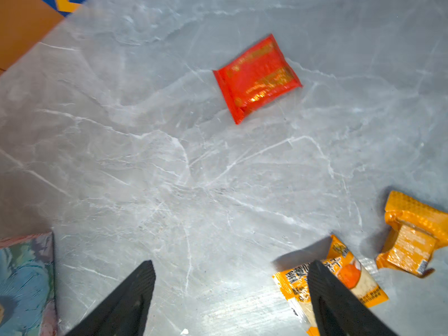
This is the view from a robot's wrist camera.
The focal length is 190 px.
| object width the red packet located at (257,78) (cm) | 9 |
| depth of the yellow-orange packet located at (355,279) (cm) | 20 |
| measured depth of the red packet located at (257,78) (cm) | 25 |
